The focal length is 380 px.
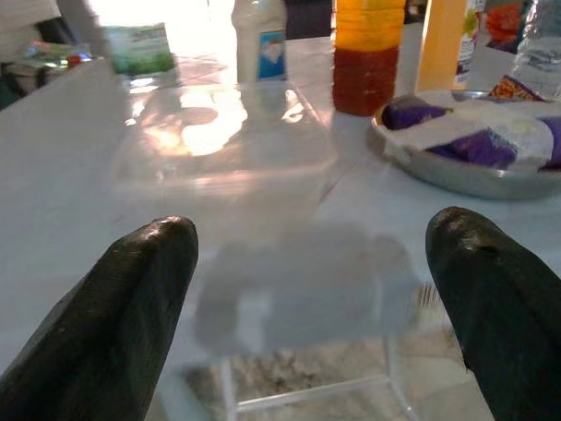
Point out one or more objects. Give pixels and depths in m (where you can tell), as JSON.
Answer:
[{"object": "blue label", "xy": [262, 43], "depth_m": 0.343}, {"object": "clear flat tray", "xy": [225, 131]}, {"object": "metal dish", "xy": [470, 169], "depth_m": 0.220}]

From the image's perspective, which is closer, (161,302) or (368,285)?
(161,302)

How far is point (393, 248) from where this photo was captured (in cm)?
20.4

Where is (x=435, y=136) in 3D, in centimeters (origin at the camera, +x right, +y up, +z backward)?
(10.8, 5.2, -25.8)

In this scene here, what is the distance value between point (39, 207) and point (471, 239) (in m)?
0.27

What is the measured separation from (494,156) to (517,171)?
0.091 feet

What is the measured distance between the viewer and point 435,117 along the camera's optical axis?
0.28m

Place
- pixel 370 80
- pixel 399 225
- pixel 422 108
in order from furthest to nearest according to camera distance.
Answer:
pixel 370 80, pixel 422 108, pixel 399 225

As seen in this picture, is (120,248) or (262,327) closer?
(120,248)

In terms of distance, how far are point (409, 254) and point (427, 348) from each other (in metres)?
0.90

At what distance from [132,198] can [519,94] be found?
0.32 metres

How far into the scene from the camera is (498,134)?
246mm

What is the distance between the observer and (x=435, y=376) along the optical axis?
0.91 metres

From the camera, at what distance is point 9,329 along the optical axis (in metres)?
0.17

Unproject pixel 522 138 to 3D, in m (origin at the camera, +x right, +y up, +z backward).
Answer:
(0.159, 0.048, -0.240)

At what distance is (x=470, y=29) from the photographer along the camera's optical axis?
0.36m

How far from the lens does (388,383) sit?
77.6cm

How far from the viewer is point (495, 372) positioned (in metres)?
0.07
